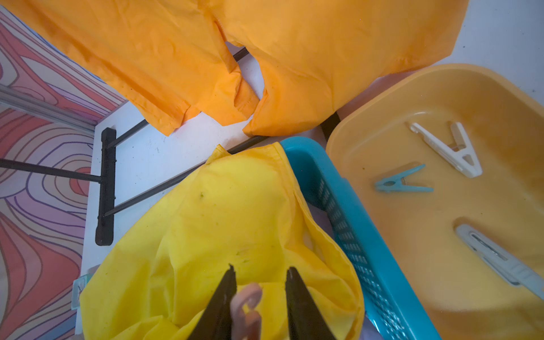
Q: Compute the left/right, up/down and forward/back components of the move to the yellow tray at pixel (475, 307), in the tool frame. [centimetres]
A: right by 20.6 cm; down by 10.6 cm; forward by 4.9 cm
